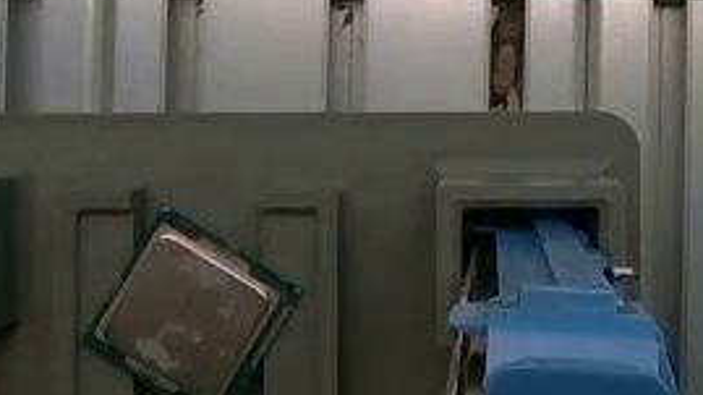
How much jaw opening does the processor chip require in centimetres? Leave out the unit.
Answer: 3.5
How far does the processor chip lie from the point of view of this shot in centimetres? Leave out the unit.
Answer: 23.2
